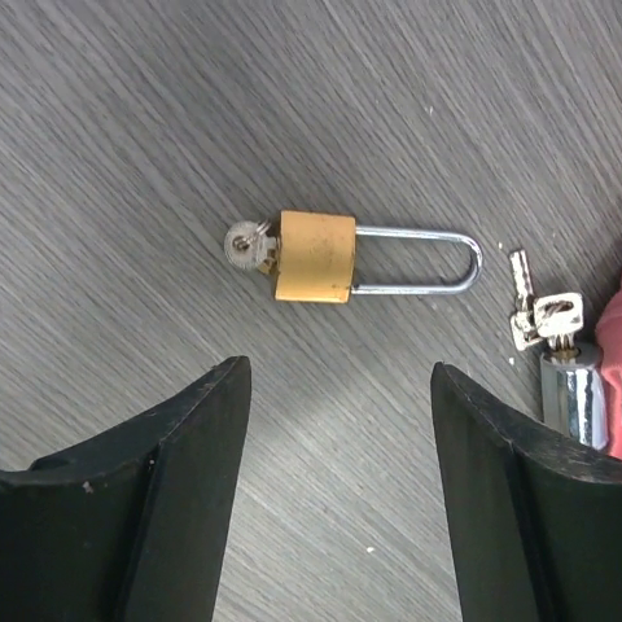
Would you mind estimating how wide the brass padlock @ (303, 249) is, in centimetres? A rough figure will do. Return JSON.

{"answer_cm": 3}

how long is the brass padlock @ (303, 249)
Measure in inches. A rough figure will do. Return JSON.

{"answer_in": 4}

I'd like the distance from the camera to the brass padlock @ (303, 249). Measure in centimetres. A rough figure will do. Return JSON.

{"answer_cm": 17}

